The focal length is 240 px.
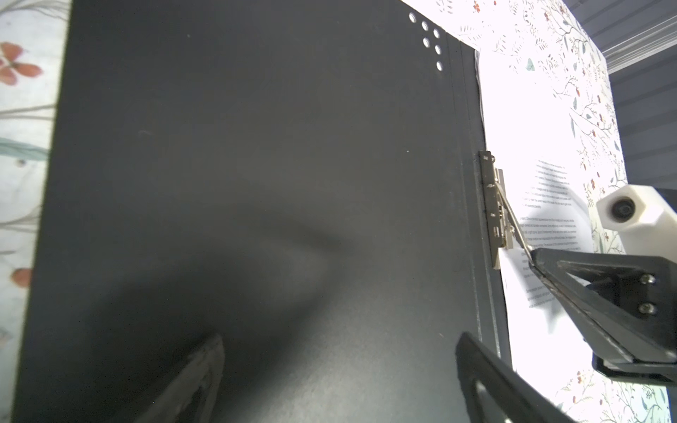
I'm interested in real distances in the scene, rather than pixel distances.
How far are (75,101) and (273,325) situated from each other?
11.0cm

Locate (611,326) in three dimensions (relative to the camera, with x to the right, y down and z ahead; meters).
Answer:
(0.179, 0.071, 0.156)

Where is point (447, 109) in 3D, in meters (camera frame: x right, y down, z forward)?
(0.091, -0.079, 0.199)

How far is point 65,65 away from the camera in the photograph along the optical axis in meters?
0.086

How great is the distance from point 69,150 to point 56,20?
0.047 metres

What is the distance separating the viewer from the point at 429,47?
203 millimetres

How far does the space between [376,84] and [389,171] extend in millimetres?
56

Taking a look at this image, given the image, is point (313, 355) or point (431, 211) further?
point (431, 211)

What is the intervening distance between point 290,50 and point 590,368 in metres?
0.427

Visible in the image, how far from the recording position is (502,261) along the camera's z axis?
21.1 cm

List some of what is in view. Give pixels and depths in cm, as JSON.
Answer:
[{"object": "silver metal clip", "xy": [493, 209], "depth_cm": 20.7}]

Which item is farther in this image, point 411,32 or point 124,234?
point 411,32

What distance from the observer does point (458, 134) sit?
0.658ft

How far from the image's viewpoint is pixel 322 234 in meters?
0.124

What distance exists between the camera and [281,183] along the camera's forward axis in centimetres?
11.7

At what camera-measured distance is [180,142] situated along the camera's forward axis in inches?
3.92

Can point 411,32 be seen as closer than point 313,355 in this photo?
No

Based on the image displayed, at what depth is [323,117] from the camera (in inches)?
5.28
